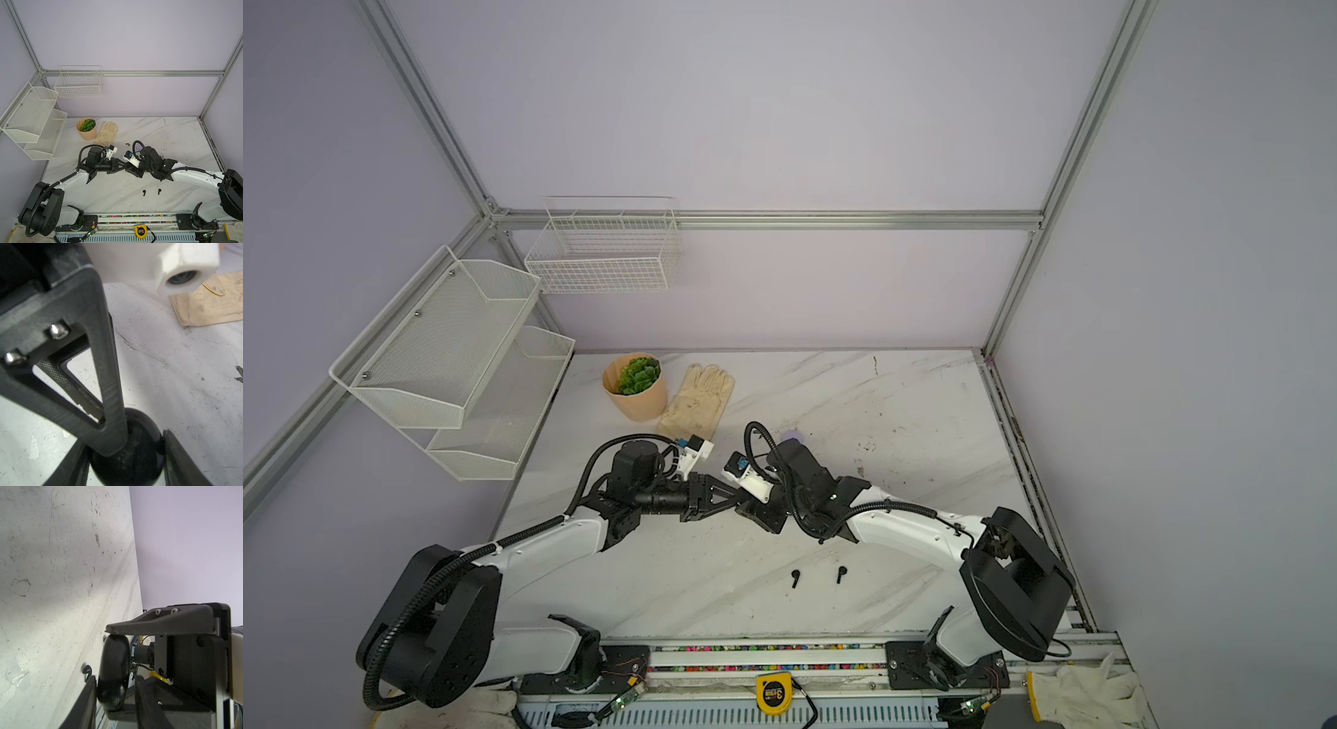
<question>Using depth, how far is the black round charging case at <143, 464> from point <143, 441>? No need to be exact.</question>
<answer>1 centimeter.</answer>
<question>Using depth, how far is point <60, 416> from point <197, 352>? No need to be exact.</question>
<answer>26 centimeters.</answer>
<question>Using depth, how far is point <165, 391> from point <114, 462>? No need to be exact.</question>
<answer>17 centimeters.</answer>
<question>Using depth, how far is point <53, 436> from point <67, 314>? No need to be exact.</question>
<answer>21 centimeters.</answer>
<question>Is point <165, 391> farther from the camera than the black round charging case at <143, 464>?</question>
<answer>Yes.</answer>
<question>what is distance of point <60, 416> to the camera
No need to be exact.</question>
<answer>6 centimeters.</answer>
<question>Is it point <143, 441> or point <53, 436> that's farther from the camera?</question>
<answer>Point <53, 436>.</answer>
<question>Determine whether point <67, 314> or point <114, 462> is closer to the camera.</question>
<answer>Point <67, 314>.</answer>
